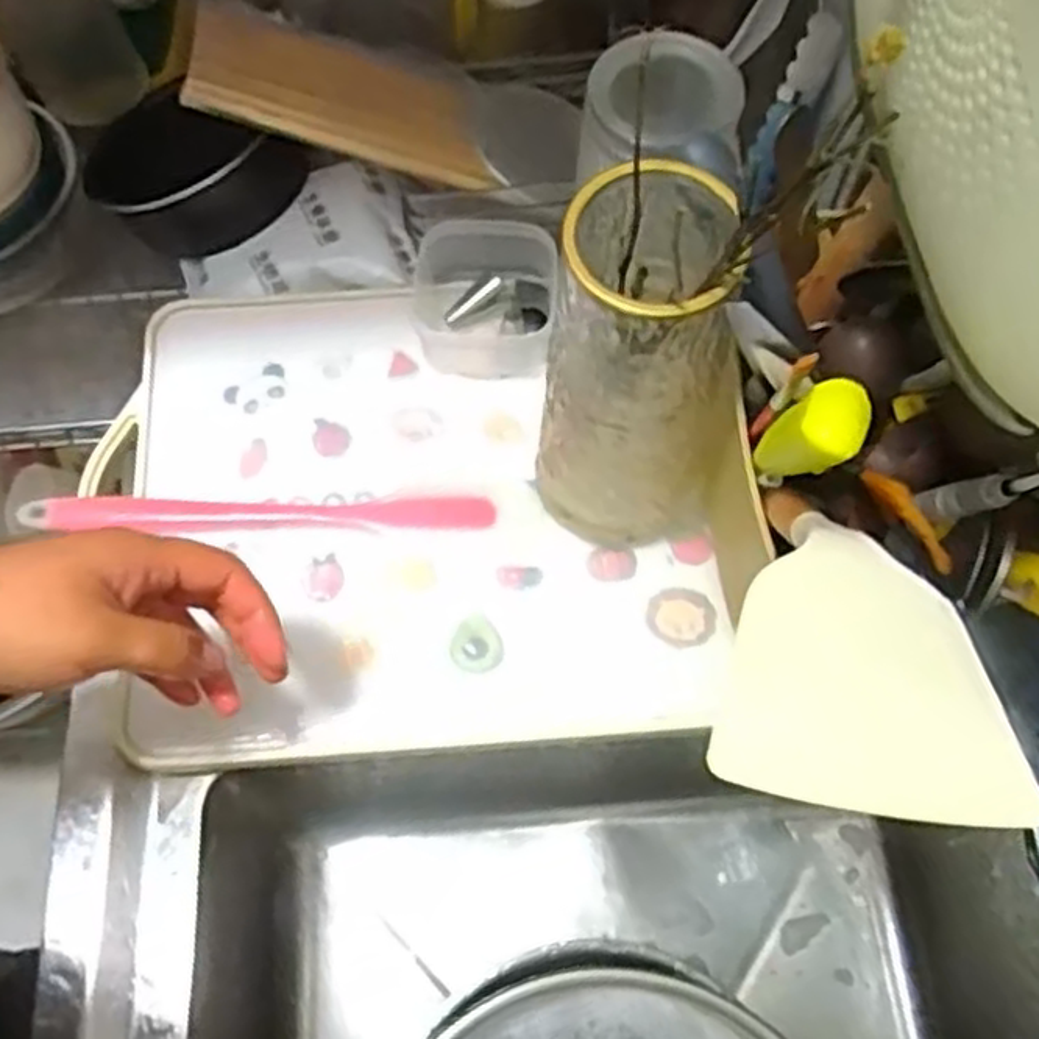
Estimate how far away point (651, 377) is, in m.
0.41
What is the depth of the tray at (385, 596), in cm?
54.0
